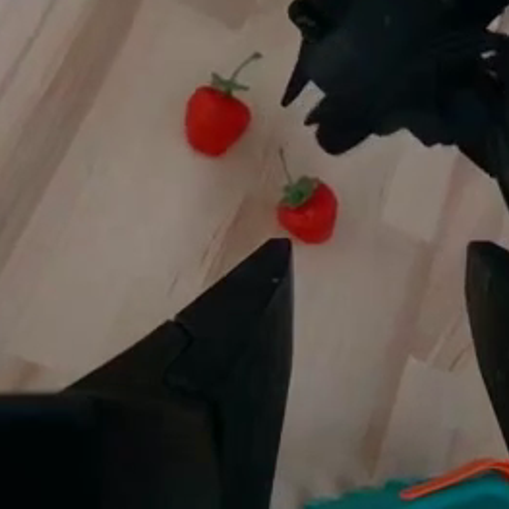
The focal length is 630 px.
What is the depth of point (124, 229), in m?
0.382
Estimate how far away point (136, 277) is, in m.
0.377
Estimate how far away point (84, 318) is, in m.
0.362
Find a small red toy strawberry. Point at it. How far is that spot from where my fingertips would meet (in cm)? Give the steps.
Where the fingertips would meet: at (381, 276), depth ≈ 11.0 cm
Small red toy strawberry: at (217, 113), depth ≈ 38.8 cm
Ahead = object depth - fingertip depth = 38.8 - 11.0 = 27.8 cm
Right of the fingertips ≈ -7.6 cm
Down from the fingertips ≈ -5.2 cm
Distance = √(ahead² + right² + down²) = √(27.8² + (-7.6)² + (-5.2)²) = 29.3 cm
